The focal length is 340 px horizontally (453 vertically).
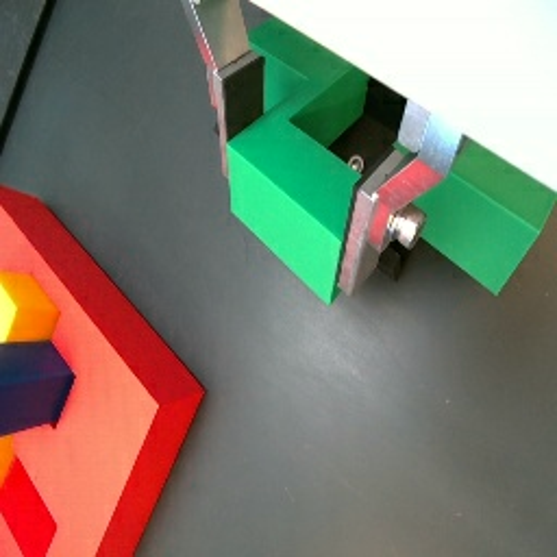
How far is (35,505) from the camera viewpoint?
0.262 m

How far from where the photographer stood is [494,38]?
5.8 cm

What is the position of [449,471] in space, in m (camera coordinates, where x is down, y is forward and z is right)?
(0.080, 0.189, 0.099)

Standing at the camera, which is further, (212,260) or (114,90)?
(114,90)

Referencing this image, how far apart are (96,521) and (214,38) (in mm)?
219

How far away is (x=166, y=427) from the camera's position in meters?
0.218

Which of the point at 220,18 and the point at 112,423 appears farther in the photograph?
the point at 112,423

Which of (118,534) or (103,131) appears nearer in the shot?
(118,534)

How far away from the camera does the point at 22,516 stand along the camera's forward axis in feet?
0.824

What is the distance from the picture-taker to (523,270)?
18.3cm

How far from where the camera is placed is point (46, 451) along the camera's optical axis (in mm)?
231

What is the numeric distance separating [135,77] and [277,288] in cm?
19.5

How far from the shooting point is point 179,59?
280 mm

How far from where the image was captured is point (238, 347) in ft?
0.794

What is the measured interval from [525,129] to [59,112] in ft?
1.264

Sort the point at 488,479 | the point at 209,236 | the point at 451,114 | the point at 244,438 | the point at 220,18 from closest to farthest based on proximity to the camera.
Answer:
the point at 451,114, the point at 220,18, the point at 488,479, the point at 244,438, the point at 209,236

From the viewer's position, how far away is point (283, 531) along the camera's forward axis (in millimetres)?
221

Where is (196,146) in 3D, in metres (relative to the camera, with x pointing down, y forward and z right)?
(-0.079, 0.267, -0.059)

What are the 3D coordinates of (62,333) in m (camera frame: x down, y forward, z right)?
(0.027, 0.233, -0.144)

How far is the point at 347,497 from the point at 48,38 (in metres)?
0.419

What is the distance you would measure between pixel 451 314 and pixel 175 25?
0.271 metres

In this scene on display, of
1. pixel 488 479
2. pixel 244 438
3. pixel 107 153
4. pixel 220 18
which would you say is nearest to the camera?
pixel 220 18

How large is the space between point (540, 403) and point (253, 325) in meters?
0.167
